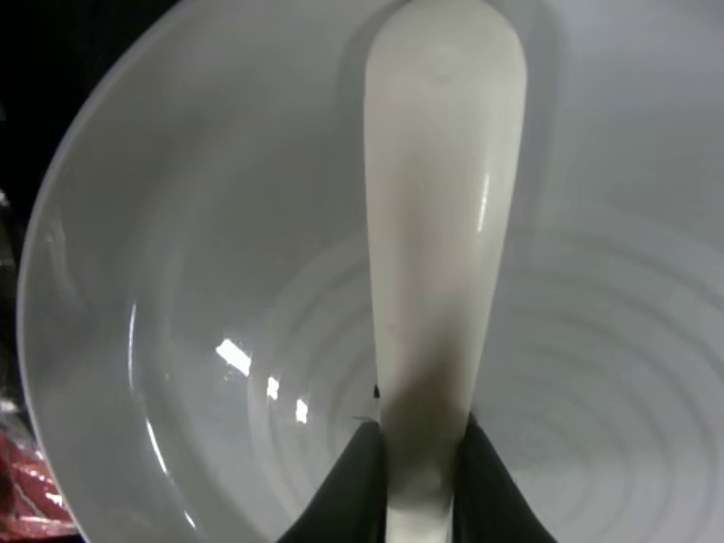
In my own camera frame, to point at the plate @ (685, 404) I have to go up.
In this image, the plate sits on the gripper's right.
